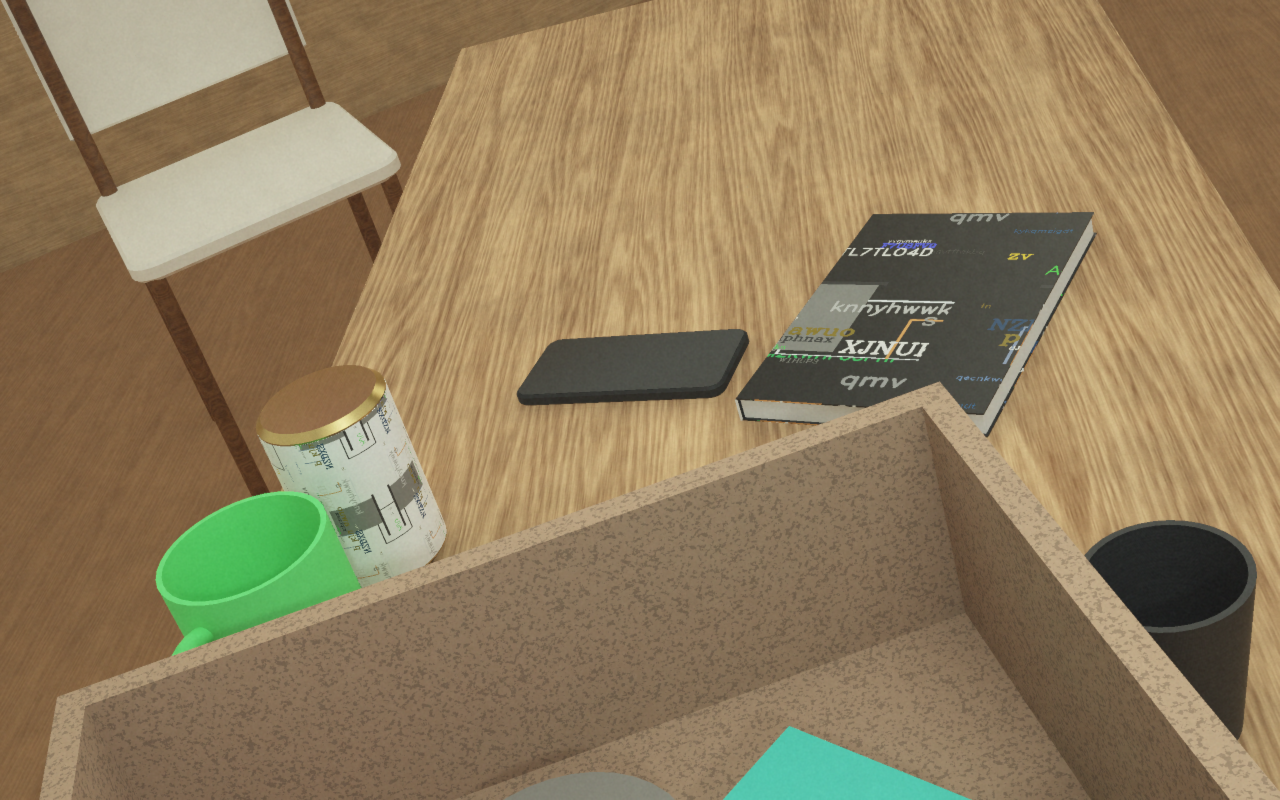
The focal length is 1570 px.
The can at 355,468 lies at a distance from the spot at 824,441 of about 28 centimeters.
The straight-line distance between the book at 923,315 and the phone at 635,368 is 18 centimeters.
Of the two, the spot at 1237,513 and the phone at 635,368, the farther is the phone at 635,368.
The direct distance between the spot at 1170,208 and the spot at 118,582 works out to 192 centimeters.
The direct distance between the spot at 1237,513 and the spot at 209,485 works out to 217 centimeters.
In camera coordinates, the book at 923,315 has a depth of 94 centimeters.
The spot at 594,643 appears at a camera distance of 69 centimeters.
Seen from the camera, the can at 355,468 lies at a depth of 83 centimeters.
